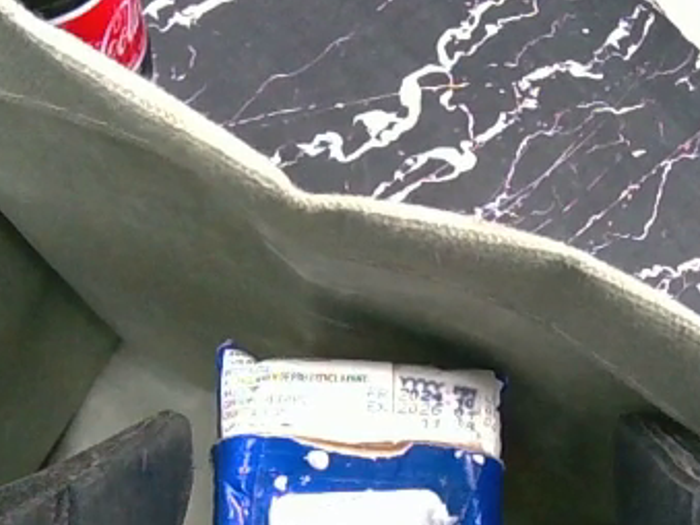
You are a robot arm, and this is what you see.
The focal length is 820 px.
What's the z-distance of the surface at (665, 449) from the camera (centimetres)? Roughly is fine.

11

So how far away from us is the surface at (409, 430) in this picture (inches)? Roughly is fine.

6

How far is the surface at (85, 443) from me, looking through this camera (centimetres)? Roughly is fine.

37

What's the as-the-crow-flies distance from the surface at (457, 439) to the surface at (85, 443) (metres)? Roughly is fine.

0.26

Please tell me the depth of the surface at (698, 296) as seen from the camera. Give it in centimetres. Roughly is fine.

43

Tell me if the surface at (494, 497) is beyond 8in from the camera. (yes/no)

no

